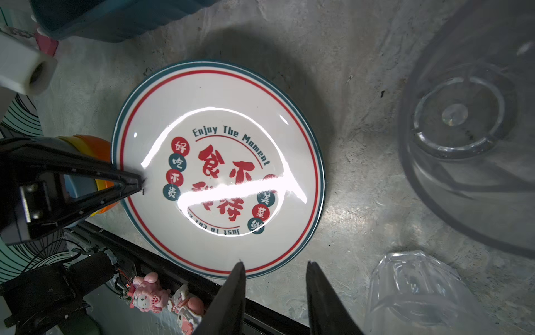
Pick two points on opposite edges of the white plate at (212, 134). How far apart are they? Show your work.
True span ≈ 20.8 cm
Edges: (217, 62), (217, 277)
Span in pixels = 277 − 62 = 215 px
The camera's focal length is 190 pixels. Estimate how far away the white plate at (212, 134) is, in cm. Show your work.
Depth = focal length × true span ÷ span in pixels = 190 × 20.8 ÷ 215 = 18.4 cm
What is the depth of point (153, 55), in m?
0.24
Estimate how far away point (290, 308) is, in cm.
22.6
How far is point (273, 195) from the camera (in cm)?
17.5
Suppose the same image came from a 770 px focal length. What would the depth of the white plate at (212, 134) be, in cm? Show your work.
Depth = focal length × true span ÷ span in pixels = 770 × 20.8 ÷ 215 = 74.5 cm
